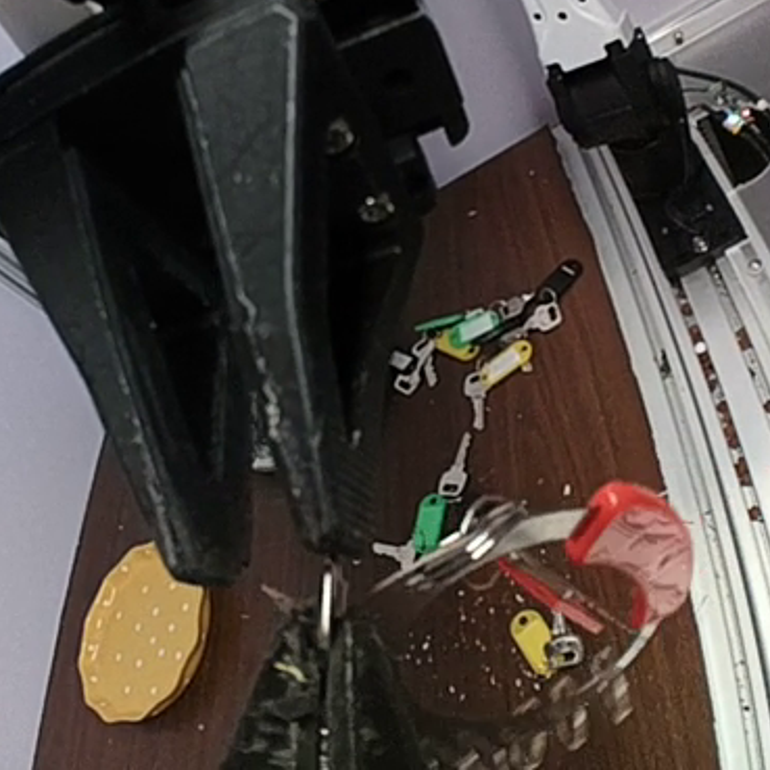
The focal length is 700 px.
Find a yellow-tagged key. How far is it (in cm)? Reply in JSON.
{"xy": [533, 635], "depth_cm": 38.7}
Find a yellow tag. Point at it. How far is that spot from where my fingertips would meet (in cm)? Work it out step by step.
Where the fingertips would meet: pixel (325, 648), depth ~ 9.3 cm
Yellow tag: pixel (514, 357), depth ~ 53.4 cm
Forward = object depth - fingertip depth = 53.4 - 9.3 = 44.1 cm
Right of the fingertips ~ 15.2 cm
Down from the fingertips ~ 0.1 cm
Straight-line distance = sqrt(forward**2 + right**2 + down**2) = sqrt(44.1**2 + 15.2**2 + 0.1**2) = 46.6 cm
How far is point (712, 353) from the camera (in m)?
0.420
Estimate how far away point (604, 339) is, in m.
0.490
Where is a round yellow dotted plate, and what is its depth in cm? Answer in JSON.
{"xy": [147, 622], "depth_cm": 62.9}
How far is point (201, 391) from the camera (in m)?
0.126
